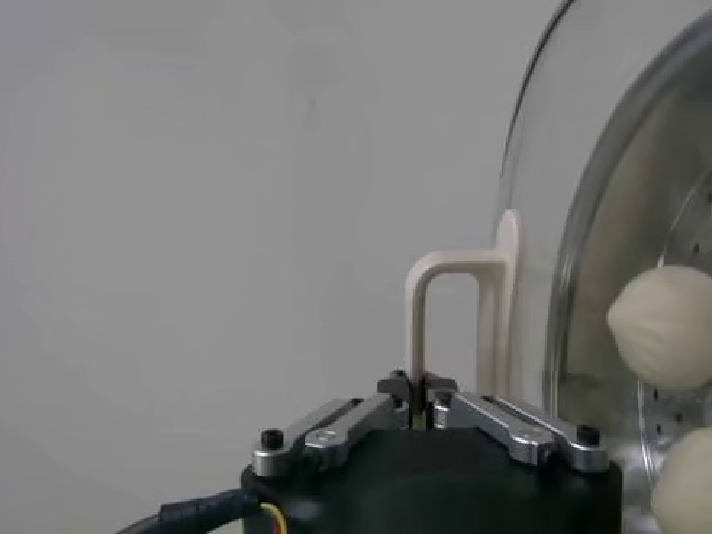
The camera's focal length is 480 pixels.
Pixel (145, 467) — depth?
about 603 mm

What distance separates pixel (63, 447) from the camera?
about 600 mm

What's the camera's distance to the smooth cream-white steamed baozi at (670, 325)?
about 268 mm

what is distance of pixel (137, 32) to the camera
about 534 mm

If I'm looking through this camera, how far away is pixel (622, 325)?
about 292 mm

